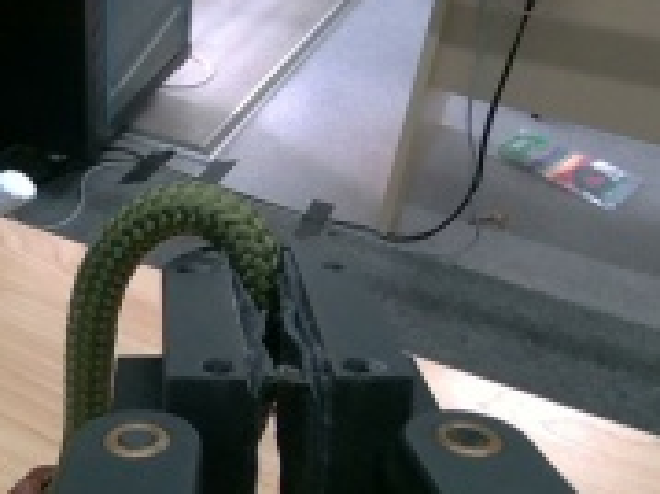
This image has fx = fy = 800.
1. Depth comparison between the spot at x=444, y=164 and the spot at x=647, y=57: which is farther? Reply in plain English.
Comparing how far the spot at x=444, y=164 and the spot at x=647, y=57 are from the camera, the farther is the spot at x=444, y=164.
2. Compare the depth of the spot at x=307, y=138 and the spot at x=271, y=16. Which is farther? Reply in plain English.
Between the spot at x=271, y=16 and the spot at x=307, y=138, the one that lies farther from the camera is the spot at x=271, y=16.
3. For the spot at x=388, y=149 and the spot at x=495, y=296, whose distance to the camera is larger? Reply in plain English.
Comparing the spot at x=495, y=296 and the spot at x=388, y=149, the more distant object is the spot at x=388, y=149.
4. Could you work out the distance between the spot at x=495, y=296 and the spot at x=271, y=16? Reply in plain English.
The distance separating the spot at x=495, y=296 and the spot at x=271, y=16 is roughly 1.29 m.
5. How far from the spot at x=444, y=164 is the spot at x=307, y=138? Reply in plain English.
Straight-line distance, the spot at x=307, y=138 to the spot at x=444, y=164: 0.32 m.
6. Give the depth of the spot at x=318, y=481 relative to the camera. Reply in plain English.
Seen from the camera, the spot at x=318, y=481 lies at a depth of 0.08 m.
